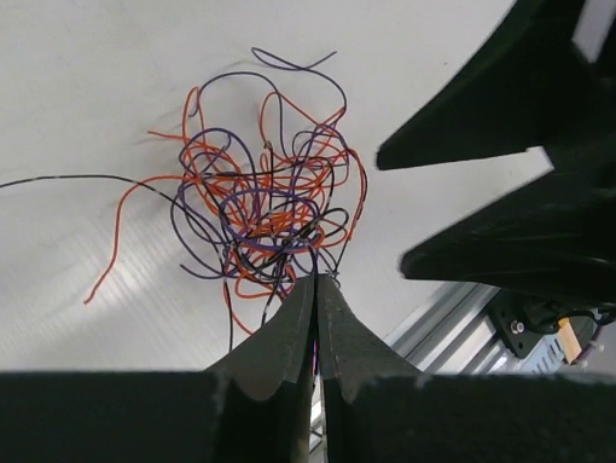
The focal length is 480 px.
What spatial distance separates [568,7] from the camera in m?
0.15

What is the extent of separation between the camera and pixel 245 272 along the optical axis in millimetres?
363

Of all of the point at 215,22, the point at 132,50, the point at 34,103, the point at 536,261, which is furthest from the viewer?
the point at 215,22

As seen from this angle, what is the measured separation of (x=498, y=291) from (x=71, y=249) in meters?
0.39

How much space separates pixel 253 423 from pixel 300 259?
345mm

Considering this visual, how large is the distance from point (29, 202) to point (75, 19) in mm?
136

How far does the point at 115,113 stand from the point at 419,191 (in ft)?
0.90

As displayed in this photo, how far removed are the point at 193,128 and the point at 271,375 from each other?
31.7 cm

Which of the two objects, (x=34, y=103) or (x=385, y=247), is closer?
(x=34, y=103)

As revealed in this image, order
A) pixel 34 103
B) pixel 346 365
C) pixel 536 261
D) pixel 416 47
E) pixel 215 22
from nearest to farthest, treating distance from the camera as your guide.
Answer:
pixel 346 365, pixel 536 261, pixel 34 103, pixel 215 22, pixel 416 47

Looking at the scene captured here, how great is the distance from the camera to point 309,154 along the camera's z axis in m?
0.40

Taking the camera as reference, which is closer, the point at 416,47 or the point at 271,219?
the point at 271,219

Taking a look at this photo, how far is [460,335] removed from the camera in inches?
17.95

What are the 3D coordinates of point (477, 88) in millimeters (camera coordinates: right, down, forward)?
(63, -53, 176)

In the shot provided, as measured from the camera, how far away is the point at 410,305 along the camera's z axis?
1.420ft

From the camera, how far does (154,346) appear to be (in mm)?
329

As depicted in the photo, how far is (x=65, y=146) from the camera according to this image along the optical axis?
321mm

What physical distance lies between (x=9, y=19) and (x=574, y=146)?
35.3 centimetres

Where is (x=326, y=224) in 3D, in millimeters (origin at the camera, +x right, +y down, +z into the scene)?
(13, -6, 402)

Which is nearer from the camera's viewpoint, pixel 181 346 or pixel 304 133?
pixel 181 346

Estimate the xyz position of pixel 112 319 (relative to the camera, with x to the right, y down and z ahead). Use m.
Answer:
(-0.134, 0.060, 0.320)

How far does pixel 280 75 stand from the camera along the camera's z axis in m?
0.40

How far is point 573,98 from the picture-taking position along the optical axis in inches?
7.05
